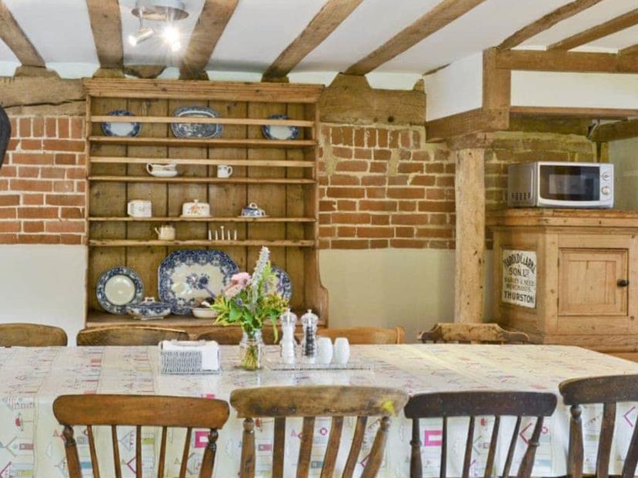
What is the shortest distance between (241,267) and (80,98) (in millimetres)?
1385

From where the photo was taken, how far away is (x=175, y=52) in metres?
4.56

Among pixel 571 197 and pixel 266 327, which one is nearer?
pixel 266 327

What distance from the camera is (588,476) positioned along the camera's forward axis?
287 cm

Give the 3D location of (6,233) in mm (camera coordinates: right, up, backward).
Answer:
(-1829, 34, -4905)

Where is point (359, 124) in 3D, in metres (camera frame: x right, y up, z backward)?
(0.25, 0.71, -5.25)

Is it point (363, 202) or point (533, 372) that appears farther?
point (363, 202)

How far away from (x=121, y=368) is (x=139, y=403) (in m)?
0.92

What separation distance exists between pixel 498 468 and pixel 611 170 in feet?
9.47

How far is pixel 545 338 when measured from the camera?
184 inches

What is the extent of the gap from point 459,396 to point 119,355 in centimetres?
151

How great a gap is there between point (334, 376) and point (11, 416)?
40.4 inches

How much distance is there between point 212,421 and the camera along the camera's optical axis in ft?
6.67

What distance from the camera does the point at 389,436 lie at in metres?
2.47

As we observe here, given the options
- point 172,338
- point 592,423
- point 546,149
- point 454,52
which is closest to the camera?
point 592,423

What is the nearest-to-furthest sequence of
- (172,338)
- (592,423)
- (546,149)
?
(592,423) < (172,338) < (546,149)

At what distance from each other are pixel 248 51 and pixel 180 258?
4.28ft

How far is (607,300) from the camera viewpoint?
4.77 meters

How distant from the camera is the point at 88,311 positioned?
4913 mm

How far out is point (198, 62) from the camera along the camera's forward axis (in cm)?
480

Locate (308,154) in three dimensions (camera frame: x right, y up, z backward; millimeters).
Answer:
(-66, 521, -5158)

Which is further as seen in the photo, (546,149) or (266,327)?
(546,149)

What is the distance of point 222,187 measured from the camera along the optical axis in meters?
5.14
